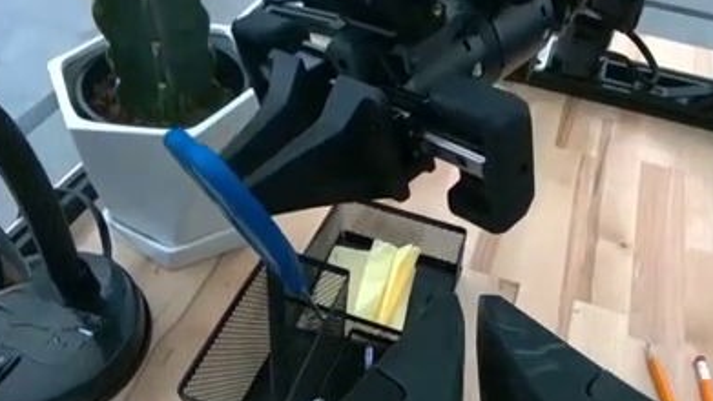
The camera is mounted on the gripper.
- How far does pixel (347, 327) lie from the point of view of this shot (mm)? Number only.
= 387
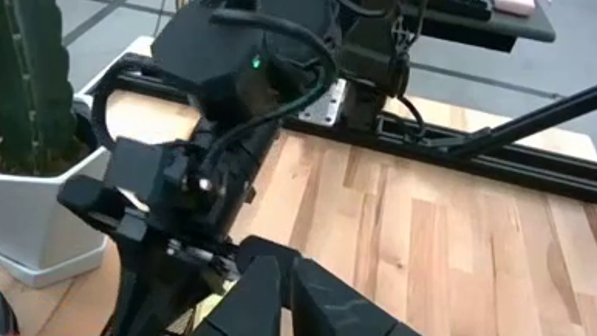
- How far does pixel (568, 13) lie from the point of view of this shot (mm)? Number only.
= 3641
